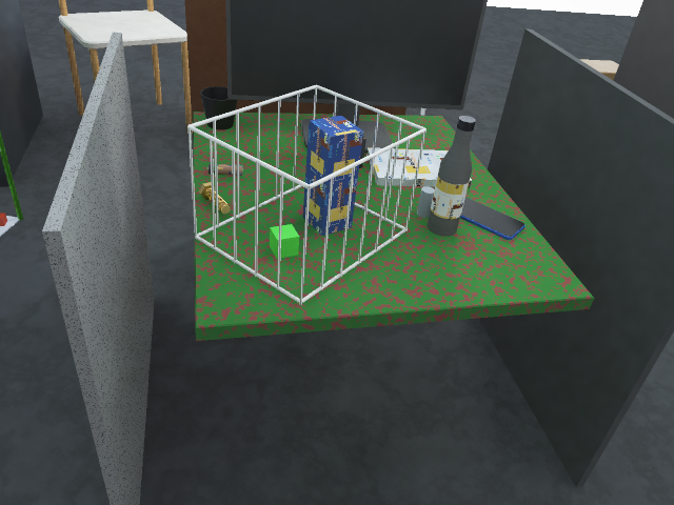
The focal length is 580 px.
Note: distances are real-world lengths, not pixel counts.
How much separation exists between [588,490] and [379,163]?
0.95 m

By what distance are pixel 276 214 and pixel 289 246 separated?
0.14 meters

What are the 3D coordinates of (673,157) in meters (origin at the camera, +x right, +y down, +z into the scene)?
(0.630, -0.179, 1.056)

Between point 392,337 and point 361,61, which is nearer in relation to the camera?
point 361,61

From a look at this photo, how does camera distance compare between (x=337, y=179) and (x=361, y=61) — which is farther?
(x=361, y=61)

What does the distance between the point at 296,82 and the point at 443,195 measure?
49.2cm

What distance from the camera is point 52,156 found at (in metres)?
2.50

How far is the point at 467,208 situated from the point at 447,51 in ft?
1.34

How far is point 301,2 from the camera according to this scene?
4.082ft

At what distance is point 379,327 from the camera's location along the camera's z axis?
5.940 feet

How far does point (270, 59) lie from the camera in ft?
4.29

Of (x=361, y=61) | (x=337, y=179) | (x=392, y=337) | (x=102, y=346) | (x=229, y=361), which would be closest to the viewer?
(x=102, y=346)

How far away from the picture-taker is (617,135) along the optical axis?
120.1cm

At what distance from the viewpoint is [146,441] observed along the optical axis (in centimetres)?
141.6

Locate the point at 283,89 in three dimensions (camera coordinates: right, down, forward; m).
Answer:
(-0.123, -0.379, 1.353)

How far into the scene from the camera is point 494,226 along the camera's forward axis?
3.780 feet

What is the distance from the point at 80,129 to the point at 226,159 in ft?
1.29

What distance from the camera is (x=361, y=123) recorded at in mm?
1503

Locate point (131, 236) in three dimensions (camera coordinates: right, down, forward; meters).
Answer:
(-0.472, -0.037, 1.352)

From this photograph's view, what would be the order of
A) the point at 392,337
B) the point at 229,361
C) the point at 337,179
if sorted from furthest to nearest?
1. the point at 392,337
2. the point at 229,361
3. the point at 337,179

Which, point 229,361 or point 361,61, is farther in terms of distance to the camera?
point 229,361

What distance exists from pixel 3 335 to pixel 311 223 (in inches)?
42.33

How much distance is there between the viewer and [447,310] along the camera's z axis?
94.9 cm
